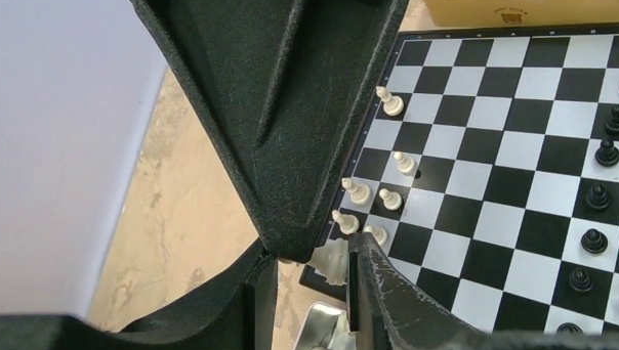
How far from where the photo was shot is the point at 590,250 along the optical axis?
27.7 cm

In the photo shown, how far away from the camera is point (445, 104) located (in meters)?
0.393

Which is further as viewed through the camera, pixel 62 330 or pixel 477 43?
pixel 477 43

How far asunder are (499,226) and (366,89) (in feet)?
0.828

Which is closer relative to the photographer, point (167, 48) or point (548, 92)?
point (167, 48)

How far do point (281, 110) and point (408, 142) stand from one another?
0.980 feet

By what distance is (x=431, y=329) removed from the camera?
0.072 metres

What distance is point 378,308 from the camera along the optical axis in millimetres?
85

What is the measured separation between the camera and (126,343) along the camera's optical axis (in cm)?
4.1

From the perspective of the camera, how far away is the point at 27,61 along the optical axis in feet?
1.960

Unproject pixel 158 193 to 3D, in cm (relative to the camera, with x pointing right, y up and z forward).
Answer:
(-20.3, -2.5, 61.3)

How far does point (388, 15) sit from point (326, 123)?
0.031 meters

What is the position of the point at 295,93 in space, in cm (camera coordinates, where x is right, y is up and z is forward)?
(-0.3, 2.1, 11.6)

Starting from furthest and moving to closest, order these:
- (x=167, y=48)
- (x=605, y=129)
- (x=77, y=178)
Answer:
(x=77, y=178) > (x=605, y=129) > (x=167, y=48)

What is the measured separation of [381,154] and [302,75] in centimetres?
30.3

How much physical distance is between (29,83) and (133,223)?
0.224 m

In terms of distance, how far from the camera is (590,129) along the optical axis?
312 millimetres

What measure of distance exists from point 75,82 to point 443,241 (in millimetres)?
564

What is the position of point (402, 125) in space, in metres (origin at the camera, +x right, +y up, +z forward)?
(0.088, 0.047, 0.411)

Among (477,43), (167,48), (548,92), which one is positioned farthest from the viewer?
(477,43)

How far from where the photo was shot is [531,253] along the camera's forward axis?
0.987ft

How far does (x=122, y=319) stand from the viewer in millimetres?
545
